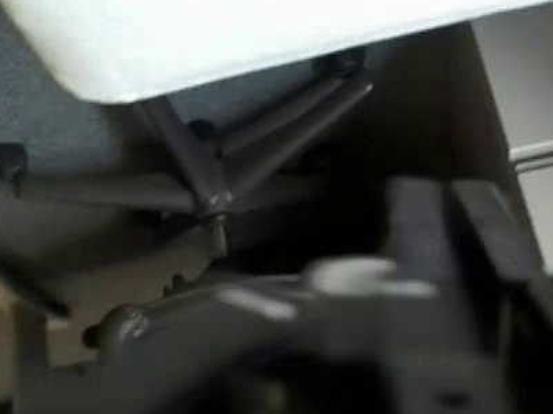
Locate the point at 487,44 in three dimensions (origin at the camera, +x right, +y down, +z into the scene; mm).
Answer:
(304, -236, 1456)

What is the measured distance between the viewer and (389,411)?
100 mm

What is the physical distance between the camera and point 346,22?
2.329ft

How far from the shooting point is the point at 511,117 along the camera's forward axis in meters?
1.407

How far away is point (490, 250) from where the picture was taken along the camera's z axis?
0.494 ft

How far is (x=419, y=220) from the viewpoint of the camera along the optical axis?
153mm

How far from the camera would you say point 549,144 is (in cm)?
137.9

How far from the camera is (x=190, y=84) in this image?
738mm

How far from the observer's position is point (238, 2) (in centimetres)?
65.7

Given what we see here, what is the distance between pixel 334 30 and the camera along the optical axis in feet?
2.340
